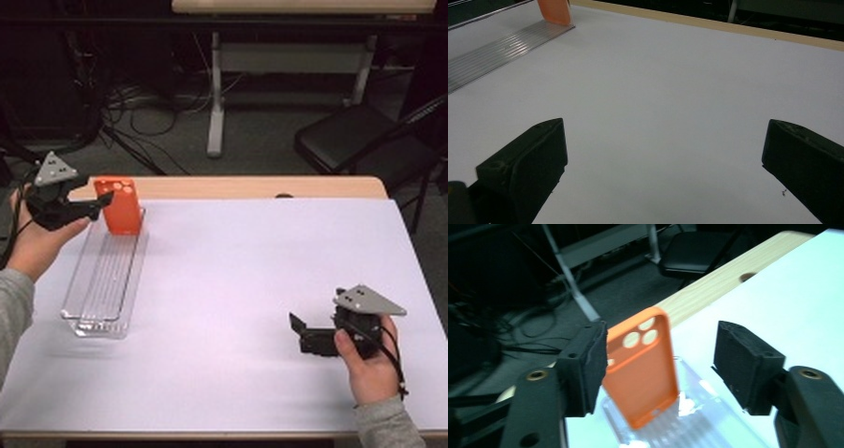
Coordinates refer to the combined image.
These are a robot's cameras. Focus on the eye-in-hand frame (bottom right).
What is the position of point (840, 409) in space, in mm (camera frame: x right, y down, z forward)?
(52, 19, 54)

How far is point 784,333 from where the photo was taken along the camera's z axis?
0.317 m

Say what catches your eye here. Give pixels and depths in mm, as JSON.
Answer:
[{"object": "case", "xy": [642, 366], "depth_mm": 204}]

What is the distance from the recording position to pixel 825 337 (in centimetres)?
30.0

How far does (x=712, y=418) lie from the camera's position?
0.250 meters

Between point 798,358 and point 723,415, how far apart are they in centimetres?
13.9

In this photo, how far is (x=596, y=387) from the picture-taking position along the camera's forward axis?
0.089 metres

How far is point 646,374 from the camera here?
8.49 inches

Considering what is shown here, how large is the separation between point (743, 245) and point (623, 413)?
1019 millimetres

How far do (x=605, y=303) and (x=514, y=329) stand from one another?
67.8cm

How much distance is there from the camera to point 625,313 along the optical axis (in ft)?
4.638

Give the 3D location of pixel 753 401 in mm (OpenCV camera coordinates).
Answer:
(42, 25, 80)

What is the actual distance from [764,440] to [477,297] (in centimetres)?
179.9

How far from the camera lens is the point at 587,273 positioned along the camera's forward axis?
1874 millimetres

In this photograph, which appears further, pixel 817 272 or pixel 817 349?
pixel 817 272

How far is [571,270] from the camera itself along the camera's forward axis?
1629 millimetres

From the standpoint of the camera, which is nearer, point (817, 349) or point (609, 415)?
point (609, 415)

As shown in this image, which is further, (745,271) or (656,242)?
(656,242)
